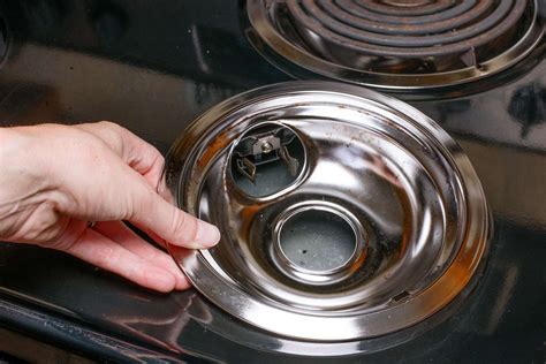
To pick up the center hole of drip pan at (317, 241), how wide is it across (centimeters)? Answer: 4.8
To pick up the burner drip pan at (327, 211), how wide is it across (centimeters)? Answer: 20.2
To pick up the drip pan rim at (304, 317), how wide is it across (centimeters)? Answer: 18.3
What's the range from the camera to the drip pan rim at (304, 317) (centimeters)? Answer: 50.5
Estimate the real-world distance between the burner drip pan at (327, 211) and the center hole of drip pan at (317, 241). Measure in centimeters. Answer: 2.5
